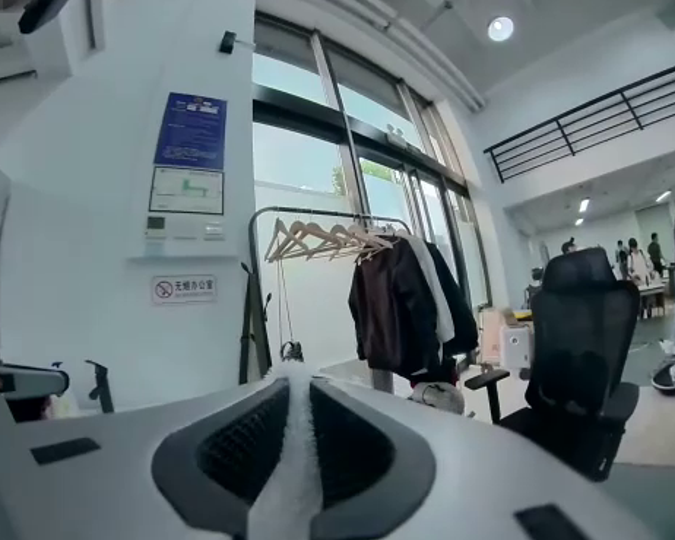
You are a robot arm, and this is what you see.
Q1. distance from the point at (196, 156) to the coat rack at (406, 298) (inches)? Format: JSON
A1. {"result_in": 45}

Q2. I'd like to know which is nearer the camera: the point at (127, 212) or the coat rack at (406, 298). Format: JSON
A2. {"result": "point at (127, 212)"}

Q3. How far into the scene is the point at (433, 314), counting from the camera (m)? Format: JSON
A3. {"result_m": 0.99}

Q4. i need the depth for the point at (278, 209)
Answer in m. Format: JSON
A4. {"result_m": 0.95}

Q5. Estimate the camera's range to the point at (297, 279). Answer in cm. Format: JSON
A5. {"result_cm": 128}

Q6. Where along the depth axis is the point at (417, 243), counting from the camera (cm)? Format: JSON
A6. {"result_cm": 109}

